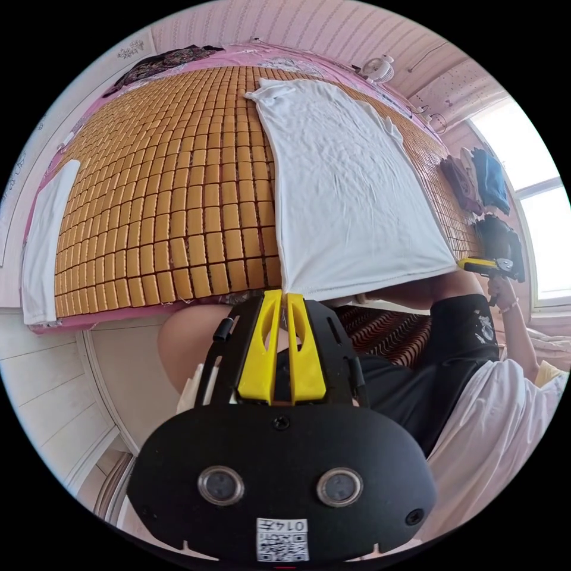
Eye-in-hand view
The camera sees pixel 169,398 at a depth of seventy-one centimetres.
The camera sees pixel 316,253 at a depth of thirty-two centimetres.
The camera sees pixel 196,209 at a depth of twenty-six centimetres.
